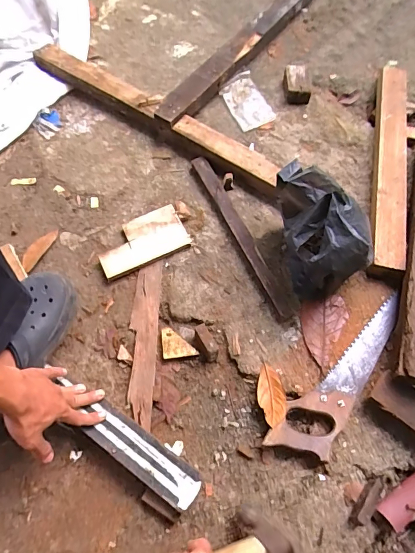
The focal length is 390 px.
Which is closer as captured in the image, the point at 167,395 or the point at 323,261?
the point at 323,261

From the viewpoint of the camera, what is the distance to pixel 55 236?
2.639 feet

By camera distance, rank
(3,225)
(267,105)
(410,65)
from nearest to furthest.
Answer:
(3,225) → (267,105) → (410,65)

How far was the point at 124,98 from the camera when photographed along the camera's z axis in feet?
2.99

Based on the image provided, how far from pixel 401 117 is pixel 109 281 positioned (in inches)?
28.64

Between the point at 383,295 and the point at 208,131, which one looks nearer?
the point at 383,295

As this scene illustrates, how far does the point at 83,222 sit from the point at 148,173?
0.17 meters

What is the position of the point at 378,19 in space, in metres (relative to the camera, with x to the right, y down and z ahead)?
(0.482, -0.726, 1.107)

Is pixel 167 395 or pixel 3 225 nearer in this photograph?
pixel 167 395

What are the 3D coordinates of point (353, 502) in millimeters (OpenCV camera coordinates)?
(211, 328, 570)

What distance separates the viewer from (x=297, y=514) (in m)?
0.57

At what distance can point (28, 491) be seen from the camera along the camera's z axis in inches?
23.83

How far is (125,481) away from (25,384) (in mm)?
246

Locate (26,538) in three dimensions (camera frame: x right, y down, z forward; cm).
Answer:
(-26.3, 38.2, 57.2)

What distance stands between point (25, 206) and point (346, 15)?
1034 millimetres

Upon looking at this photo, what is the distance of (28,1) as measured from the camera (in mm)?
1045

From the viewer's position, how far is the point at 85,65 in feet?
3.10

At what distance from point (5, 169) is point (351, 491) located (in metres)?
0.93

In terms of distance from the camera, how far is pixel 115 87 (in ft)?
3.04

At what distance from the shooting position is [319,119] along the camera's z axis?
931 mm

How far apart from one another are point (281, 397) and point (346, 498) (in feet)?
0.54

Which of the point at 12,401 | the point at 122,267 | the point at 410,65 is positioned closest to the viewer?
the point at 12,401

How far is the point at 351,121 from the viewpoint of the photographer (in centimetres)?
93.1
